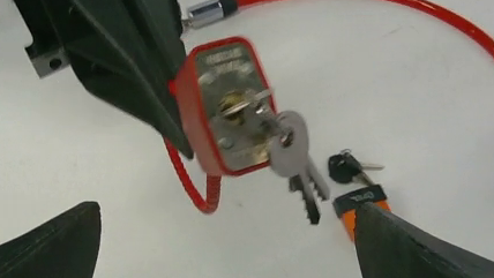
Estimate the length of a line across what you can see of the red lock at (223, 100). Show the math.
Real size ≈ 3.3 cm
Endpoints: (205, 43), (247, 171)
Size in the image = sqrt((247 - 205)^2 + (171 - 43)^2) = 135 px
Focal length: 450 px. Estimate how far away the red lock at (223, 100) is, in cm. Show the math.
Depth = focal length * real size / size in the image = 450 * 3.3 / 135 = 11.0 cm
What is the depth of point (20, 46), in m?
0.547
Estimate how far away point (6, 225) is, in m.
0.430
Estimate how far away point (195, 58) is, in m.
0.110
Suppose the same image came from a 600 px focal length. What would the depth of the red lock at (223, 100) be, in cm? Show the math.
Depth = focal length * real size / size in the image = 600 * 3.3 / 135 = 14.7 cm
